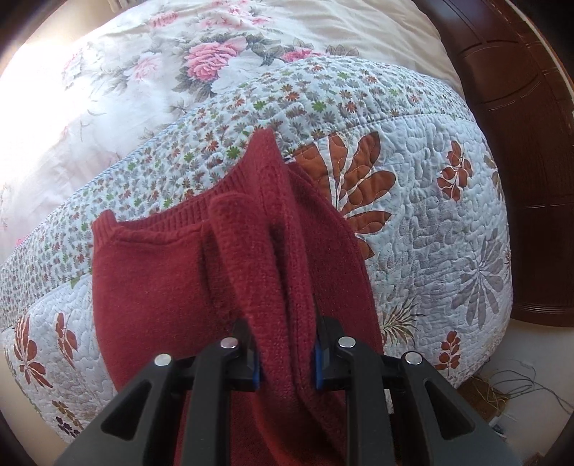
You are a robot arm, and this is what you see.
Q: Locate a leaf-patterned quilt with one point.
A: column 448, row 222
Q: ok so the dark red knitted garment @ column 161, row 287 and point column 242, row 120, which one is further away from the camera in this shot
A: point column 242, row 120
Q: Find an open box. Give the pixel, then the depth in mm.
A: No open box in this image
